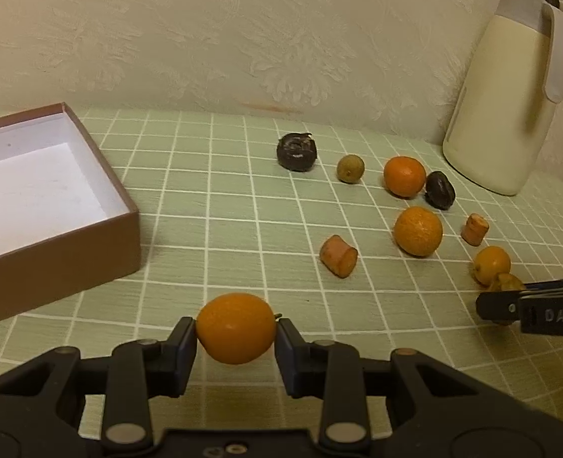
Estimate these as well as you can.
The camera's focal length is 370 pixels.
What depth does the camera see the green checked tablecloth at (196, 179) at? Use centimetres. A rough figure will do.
31 centimetres
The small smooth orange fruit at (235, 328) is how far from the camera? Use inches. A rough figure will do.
5 inches
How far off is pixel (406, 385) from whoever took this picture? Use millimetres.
79 millimetres
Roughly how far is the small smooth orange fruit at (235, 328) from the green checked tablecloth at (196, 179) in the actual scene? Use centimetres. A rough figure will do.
20 centimetres
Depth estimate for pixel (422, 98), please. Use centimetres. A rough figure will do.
48 centimetres
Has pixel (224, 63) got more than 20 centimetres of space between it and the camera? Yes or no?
yes
